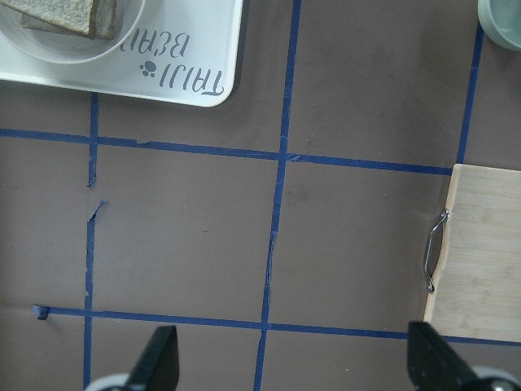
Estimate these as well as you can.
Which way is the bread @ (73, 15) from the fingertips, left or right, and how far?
22.8 centimeters left
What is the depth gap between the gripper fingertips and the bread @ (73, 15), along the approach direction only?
Around 29.0 centimeters
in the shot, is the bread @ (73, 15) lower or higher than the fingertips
Higher
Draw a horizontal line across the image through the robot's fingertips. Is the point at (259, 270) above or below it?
Above
